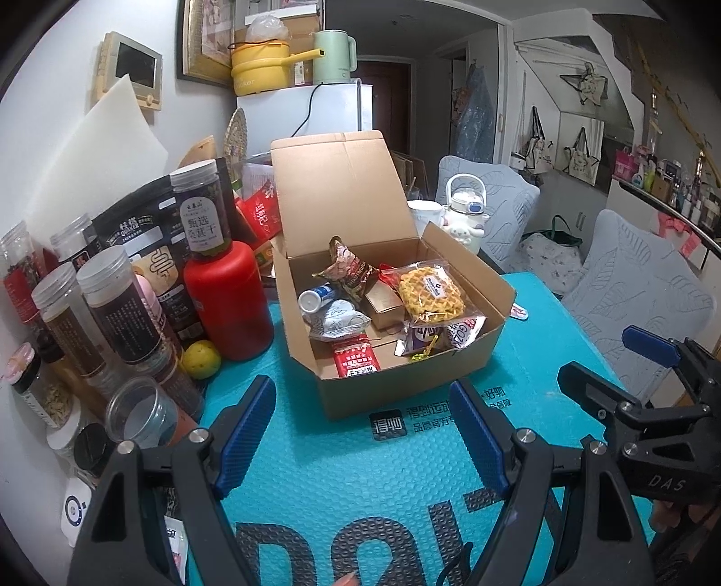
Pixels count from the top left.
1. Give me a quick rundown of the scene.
An open cardboard box with packaged snacks and other small items sits on a teal-covered table in a home. Jars, a red container and a yellow fruit are on the left, with grey-covered chairs and a white appliance behind. Black gripper parts with blue pads show along the bottom and right.
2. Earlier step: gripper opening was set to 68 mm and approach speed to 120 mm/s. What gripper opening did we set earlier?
The gripper opening was set to 68 mm.
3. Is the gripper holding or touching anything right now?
No, nothing visible in its jaws.
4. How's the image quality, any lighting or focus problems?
Lighting is adequate and the scene is mostly sharp, with wide-angle distortion and dark corners.
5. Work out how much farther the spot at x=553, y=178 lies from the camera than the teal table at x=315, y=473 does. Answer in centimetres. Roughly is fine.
144
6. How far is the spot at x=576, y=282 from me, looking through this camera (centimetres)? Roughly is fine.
61
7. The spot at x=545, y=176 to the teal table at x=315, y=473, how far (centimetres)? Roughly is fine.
243
